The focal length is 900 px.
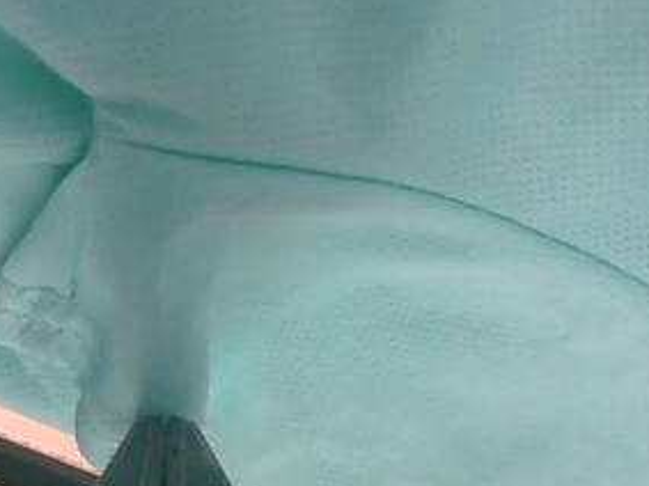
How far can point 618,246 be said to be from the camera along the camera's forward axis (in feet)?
0.514

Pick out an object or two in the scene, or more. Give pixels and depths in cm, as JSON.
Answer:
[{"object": "fabric", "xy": [397, 46], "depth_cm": 13.2}]

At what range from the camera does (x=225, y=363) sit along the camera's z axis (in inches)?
6.69

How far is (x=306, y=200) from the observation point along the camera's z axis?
142 millimetres

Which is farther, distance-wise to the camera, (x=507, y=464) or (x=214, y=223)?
(x=507, y=464)

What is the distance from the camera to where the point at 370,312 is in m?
0.167

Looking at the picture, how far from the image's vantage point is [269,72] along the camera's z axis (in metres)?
0.130

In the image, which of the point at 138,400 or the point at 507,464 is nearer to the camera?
the point at 138,400

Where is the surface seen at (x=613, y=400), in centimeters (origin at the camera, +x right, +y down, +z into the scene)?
(5.7, 3.2, 18.7)

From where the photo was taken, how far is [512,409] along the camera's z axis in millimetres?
187

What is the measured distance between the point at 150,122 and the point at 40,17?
0.021 m

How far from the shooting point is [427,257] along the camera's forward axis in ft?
0.514

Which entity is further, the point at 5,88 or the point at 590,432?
the point at 590,432

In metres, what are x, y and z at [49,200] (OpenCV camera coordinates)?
(-0.045, -0.007, 0.144)

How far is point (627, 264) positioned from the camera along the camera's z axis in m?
0.158

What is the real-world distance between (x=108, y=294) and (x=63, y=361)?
0.084ft

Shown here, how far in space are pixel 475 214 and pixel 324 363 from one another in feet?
0.144
